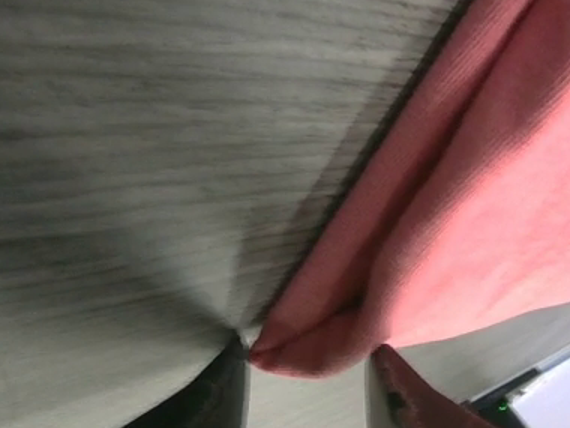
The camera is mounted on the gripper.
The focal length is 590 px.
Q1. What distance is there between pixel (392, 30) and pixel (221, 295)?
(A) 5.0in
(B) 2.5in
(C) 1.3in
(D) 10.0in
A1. B

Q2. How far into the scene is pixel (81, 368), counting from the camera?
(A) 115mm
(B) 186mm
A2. A

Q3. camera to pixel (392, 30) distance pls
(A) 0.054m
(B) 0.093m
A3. B

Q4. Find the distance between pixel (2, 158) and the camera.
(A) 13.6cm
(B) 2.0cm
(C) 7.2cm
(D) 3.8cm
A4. C

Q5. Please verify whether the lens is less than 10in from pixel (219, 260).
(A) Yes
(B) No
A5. A

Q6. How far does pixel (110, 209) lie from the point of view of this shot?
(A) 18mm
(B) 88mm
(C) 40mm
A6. B

